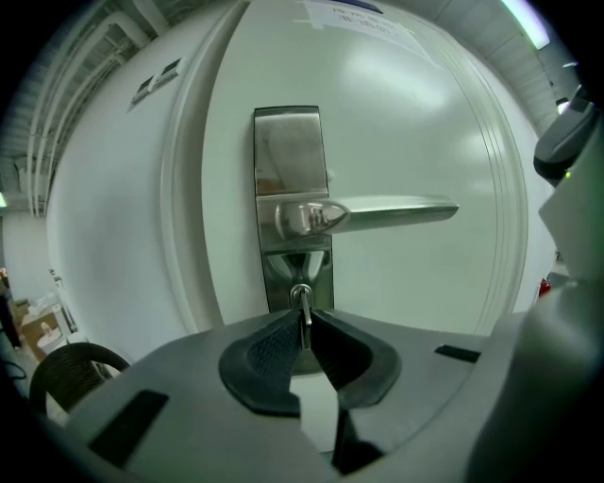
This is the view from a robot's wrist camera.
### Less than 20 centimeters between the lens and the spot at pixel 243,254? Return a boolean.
True

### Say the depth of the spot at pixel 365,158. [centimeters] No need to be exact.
13 centimeters.

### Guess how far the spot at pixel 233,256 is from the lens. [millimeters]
127 millimeters.

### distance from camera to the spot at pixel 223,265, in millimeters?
128 millimeters.

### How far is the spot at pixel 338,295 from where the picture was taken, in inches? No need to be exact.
6 inches.

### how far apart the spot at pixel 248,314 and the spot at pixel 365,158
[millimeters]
211 millimeters.

